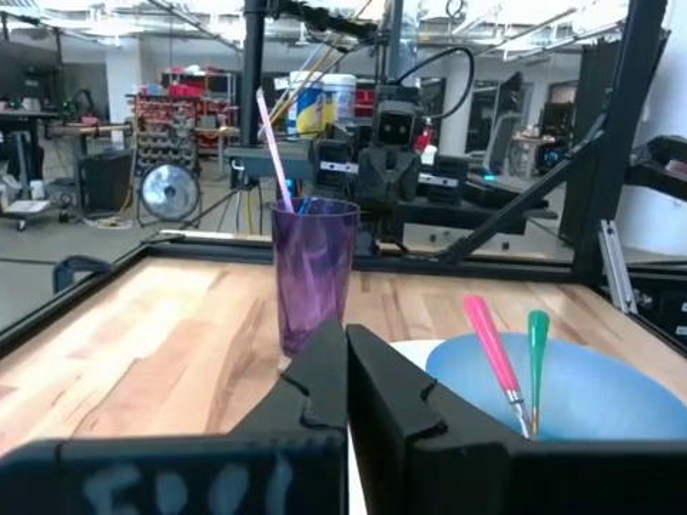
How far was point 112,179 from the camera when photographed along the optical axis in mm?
3465

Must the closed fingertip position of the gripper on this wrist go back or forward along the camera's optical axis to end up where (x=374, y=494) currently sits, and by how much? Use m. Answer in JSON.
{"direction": "back", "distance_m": 0.031}

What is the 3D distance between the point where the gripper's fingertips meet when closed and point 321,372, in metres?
0.032

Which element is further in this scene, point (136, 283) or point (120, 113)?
point (120, 113)

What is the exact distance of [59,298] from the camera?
17.13 inches

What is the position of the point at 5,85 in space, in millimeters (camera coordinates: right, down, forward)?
(-2617, -1337, 3366)

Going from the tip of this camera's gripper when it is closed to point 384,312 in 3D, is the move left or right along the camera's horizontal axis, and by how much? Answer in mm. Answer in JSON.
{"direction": "right", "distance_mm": 40}

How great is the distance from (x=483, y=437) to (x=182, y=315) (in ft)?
1.394

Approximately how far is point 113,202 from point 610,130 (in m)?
3.553

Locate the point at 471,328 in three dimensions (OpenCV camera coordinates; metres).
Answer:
(0.125, 0.070, 0.467)

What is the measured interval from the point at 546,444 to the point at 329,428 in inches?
1.17

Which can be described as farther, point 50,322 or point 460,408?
point 50,322

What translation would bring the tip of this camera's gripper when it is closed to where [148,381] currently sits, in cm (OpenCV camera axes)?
(-15.4, 7.6, 23.8)

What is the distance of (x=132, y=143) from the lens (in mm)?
3922

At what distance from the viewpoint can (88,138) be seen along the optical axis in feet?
12.808

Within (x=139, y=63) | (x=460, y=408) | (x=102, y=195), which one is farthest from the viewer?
(x=139, y=63)

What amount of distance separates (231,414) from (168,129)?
3946mm

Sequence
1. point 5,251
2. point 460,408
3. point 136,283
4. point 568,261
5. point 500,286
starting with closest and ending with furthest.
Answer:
point 460,408
point 136,283
point 500,286
point 568,261
point 5,251

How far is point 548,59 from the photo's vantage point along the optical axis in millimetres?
3857

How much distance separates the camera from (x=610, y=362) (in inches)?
14.37

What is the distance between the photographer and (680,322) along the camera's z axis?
0.790 metres

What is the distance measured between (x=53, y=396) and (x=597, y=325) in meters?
0.506

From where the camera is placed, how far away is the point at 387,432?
0.071 metres

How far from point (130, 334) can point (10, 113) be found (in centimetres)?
389.9

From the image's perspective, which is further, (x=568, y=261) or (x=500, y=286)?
(x=568, y=261)

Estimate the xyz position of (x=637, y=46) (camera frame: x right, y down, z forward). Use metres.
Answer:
(0.390, -0.281, 0.646)

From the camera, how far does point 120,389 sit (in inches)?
13.23
